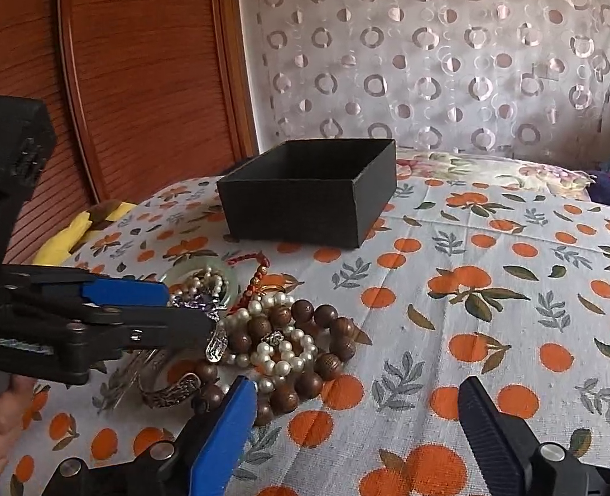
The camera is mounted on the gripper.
Depth to point x=519, y=452, please. In inches, please. Tell me briefly. The camera is 2.3 inches from point x=519, y=452.
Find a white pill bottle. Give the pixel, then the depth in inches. This image doesn't seem to have a white pill bottle in it.
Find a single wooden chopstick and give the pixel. I can't answer that: there isn't a single wooden chopstick in the photo.
Give me the depth of point x=299, y=489. In inches, please. Tell me briefly. Around 4.6 inches.
Point to any beads. x=298, y=360
